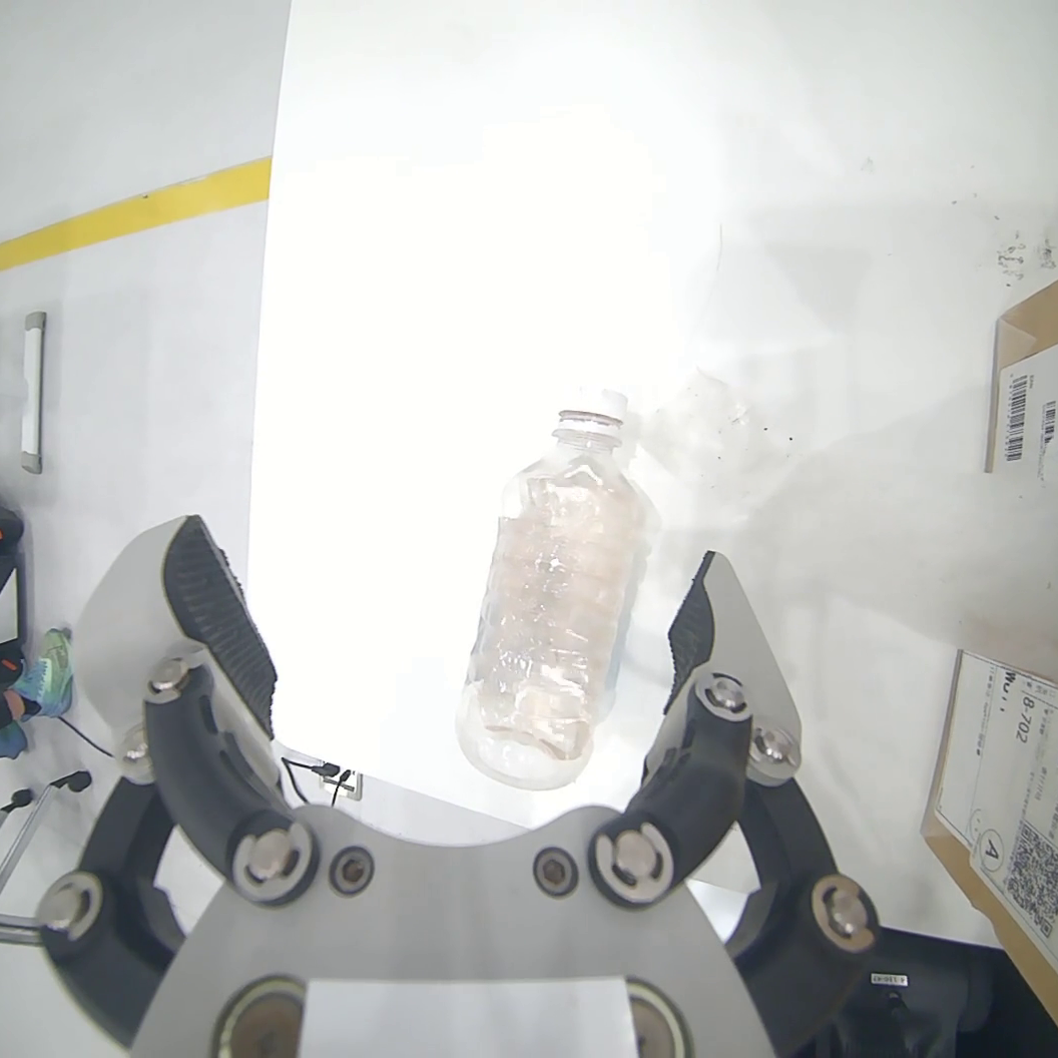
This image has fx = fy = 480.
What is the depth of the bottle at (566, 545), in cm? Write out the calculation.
True size ≈ 18.0 cm
Edges: (516, 785), (599, 393)
Apparent size = sqrt((599 - 516)^2 + (785 - 393)^2) = 401 px
Depth = focal length * true size / apparent size = 480 * 18.0 / 401 = 21.5 cm
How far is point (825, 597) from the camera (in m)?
0.22
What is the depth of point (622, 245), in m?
0.24
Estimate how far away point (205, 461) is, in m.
1.15
